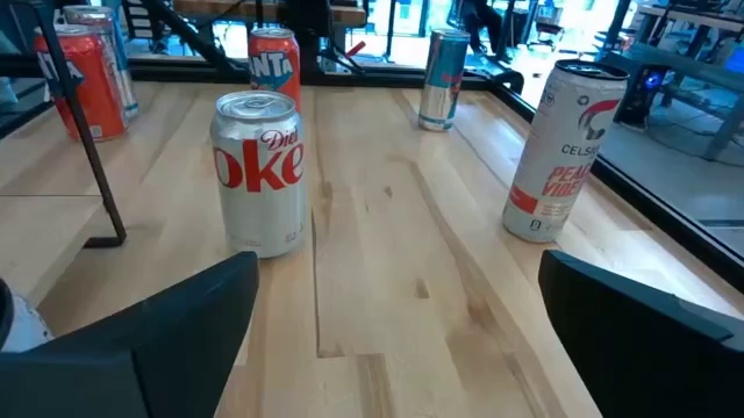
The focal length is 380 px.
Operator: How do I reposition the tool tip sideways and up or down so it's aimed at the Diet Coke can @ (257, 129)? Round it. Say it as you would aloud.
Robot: left by eight centimetres, then up by two centimetres
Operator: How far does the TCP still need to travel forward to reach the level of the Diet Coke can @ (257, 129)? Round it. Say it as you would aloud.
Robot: sixteen centimetres
